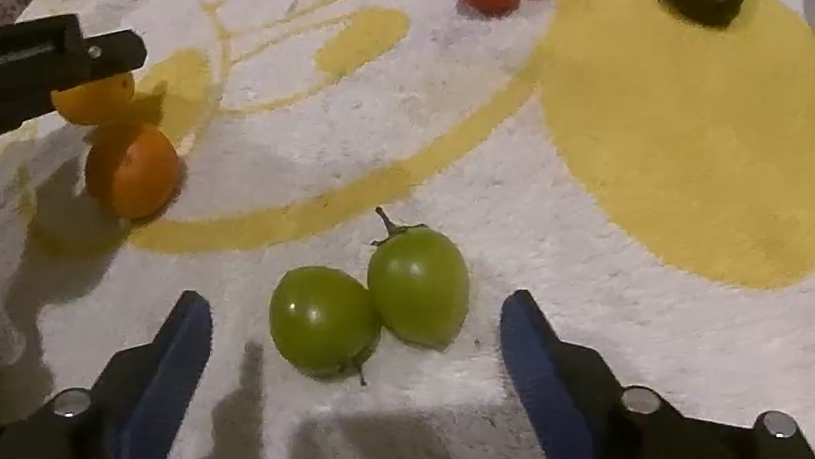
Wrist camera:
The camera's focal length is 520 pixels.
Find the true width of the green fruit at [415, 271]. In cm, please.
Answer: 2.7 centimetres
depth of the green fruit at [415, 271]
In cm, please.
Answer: 12.8 centimetres
